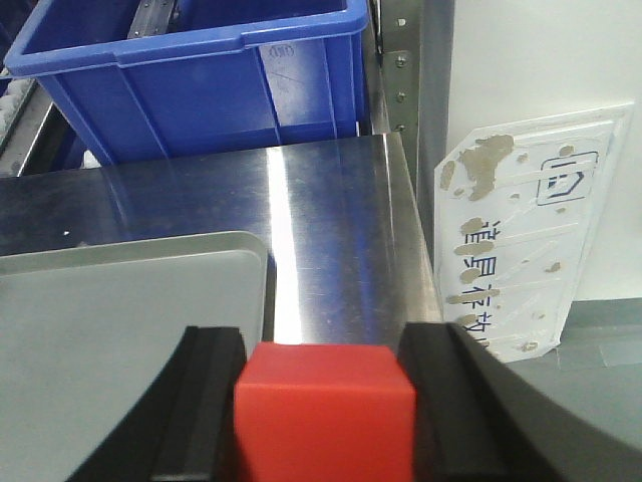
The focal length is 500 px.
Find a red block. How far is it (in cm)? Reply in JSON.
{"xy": [324, 412], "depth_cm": 8.9}
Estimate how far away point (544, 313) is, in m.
1.097
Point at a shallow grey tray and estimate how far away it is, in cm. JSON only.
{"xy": [94, 316], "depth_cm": 41.9}
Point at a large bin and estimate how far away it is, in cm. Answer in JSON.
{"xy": [251, 74], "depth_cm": 50.2}
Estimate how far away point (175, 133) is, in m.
0.559
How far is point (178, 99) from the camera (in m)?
0.523
